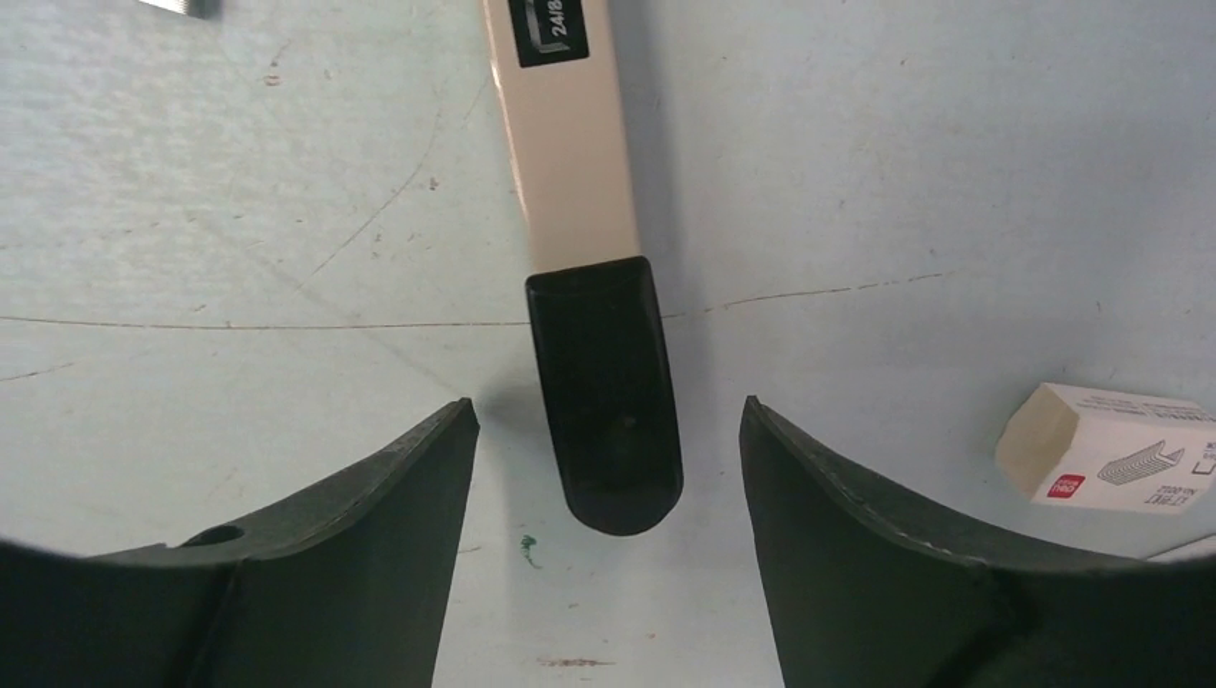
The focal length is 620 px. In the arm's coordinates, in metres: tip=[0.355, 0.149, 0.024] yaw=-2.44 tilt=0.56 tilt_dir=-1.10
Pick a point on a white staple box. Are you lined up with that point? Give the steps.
White staple box: at (1113, 447)
Spot straight below the gripper: (606, 414)
Offset right in the image ≈ 0.135 m
Offset up in the image ≈ -0.015 m
Image right, in the arm's axes = (cos(yaw), sin(yaw)) = (cos(-2.44), sin(-2.44)) = (-0.764, -0.645)
Image up, in the arm's axes = (-sin(yaw), cos(yaw)) = (0.645, -0.764)
Move = offset right × image right + offset up × image up = 0.135 × (-0.764, -0.645) + (-0.015) × (0.645, -0.764) = (-0.113, -0.076) m
Goal = tip + move = (0.355, 0.149) + (-0.113, -0.076) = (0.242, 0.073) m
Length of the move = √((-0.113)² + (-0.076)²) = 0.136 m
Lined up (within 0.02 m)? 0.136 ≥ 0.02, so no
